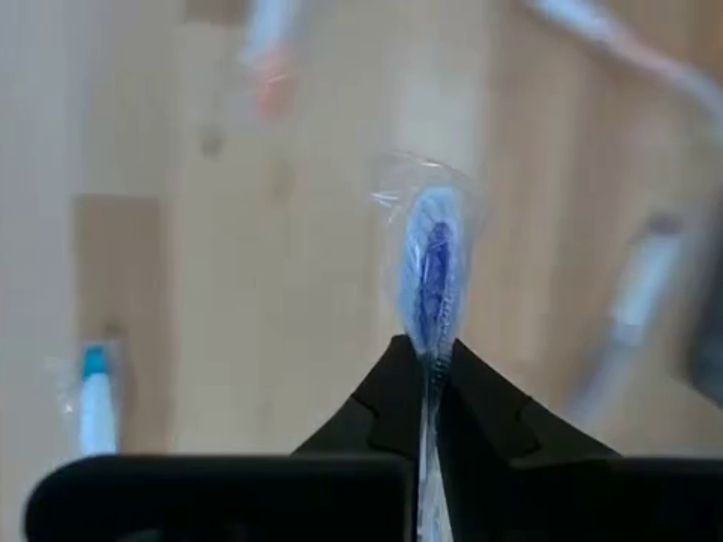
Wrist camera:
Prompt: Say the depth of pixel x=366, y=109.
Options: 0.218 m | 0.137 m
Response: 0.218 m

Prompt: Between pixel x=612, y=327 and pixel x=574, y=48, how far is it?
Options: 0.078 m | 0.043 m | 0.143 m
Response: 0.143 m

Prompt: How far away does pixel x=455, y=65 sit from the point where this was shot?
Options: 0.077 m | 0.220 m | 0.130 m | 0.372 m
Response: 0.220 m

Prompt: What depth would a depth sensor at the camera report for pixel x=612, y=327?
Options: 0.256 m | 0.476 m
Response: 0.256 m

Prompt: which is nearer, pixel x=413, y=392 or pixel x=393, y=270
Options: pixel x=413, y=392 | pixel x=393, y=270
Response: pixel x=413, y=392

Prompt: camera to pixel x=244, y=431 distance pls
Options: 0.130 m | 0.824 m | 0.445 m | 0.241 m
Response: 0.241 m

Prompt: please estimate depth for pixel x=574, y=48
Options: 0.340 m | 0.225 m
Response: 0.225 m

Prompt: Determine the distance from pixel x=244, y=431 to pixel x=413, y=392.
Options: 0.409 m | 1.961 m | 0.896 m | 0.187 m
Response: 0.187 m

